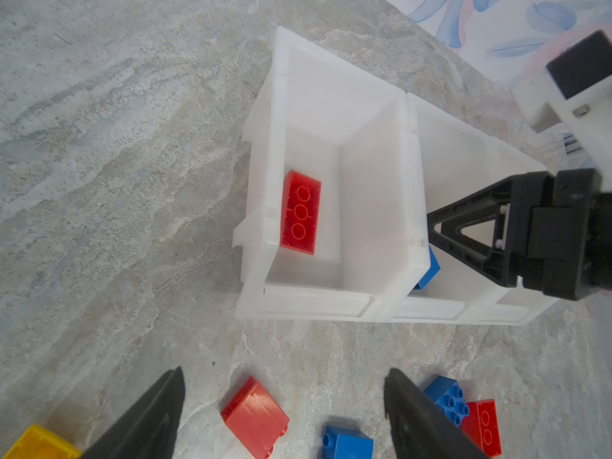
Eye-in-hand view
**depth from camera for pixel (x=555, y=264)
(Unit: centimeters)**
16.0 cm

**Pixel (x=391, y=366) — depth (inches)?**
10.3 in

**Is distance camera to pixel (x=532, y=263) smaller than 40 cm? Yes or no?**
yes

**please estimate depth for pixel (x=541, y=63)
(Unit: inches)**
20.4 in

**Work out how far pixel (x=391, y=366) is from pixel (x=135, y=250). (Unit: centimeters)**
25.0 cm

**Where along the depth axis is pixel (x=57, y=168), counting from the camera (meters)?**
0.159 m

